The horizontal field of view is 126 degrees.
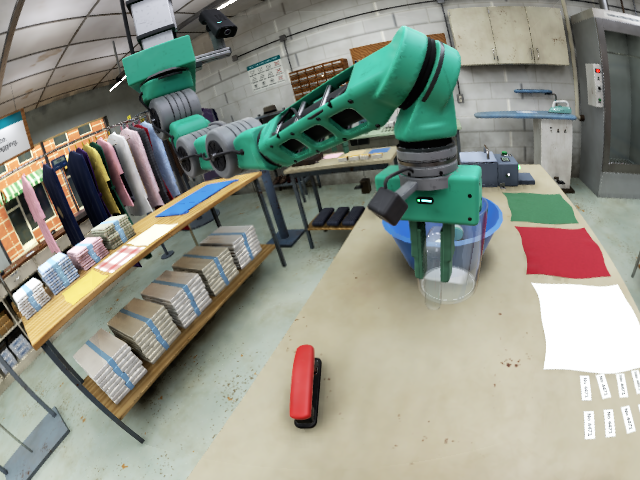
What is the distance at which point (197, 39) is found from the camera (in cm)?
374.3

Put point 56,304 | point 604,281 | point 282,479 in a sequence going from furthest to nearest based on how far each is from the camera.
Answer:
point 56,304, point 604,281, point 282,479

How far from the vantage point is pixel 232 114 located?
4290 mm

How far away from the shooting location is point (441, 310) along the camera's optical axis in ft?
1.832

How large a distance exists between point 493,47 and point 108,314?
4.981 meters

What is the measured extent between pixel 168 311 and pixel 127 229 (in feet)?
1.942

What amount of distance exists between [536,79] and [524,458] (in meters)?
3.774

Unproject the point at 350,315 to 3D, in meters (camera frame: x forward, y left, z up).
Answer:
(0.618, -0.066, -0.164)

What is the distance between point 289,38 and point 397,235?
12.689 feet

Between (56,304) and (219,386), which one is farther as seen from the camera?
(219,386)

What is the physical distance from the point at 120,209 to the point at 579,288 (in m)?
2.699

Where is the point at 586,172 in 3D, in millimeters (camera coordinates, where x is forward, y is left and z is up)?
(2404, -3200, 811)

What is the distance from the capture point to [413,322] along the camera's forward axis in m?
0.553

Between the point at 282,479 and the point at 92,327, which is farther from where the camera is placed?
the point at 92,327

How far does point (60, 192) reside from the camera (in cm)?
142.8

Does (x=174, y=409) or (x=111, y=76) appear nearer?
(x=174, y=409)

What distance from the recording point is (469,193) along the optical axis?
0.253 m

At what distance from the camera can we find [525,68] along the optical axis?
2.374 metres

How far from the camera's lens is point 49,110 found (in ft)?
10.008

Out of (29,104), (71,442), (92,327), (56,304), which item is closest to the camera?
(56,304)

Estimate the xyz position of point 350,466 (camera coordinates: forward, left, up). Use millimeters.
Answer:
(329, -44, -324)

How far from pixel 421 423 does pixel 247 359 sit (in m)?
1.516

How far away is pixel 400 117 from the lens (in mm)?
276
